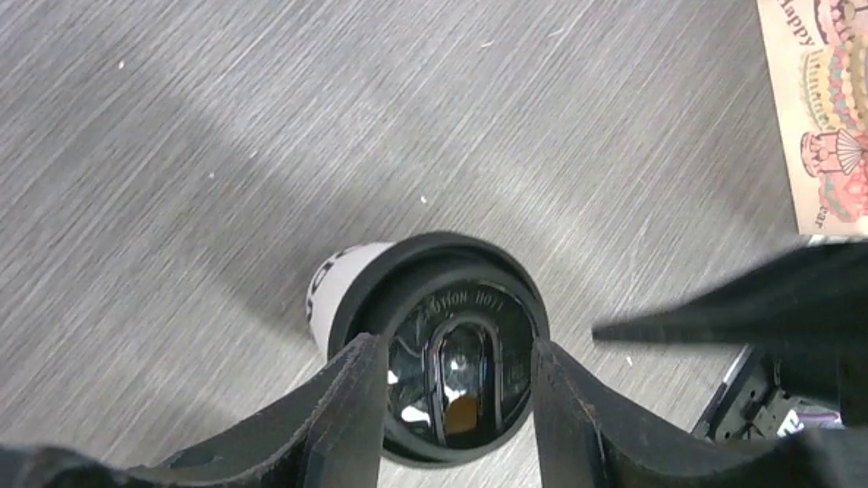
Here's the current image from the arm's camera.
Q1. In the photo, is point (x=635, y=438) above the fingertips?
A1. no

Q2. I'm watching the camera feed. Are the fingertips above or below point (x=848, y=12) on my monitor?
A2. below

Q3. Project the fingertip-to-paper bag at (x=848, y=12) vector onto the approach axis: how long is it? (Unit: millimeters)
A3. 283 millimeters

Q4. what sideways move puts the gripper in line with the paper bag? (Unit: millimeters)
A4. 252 millimeters right

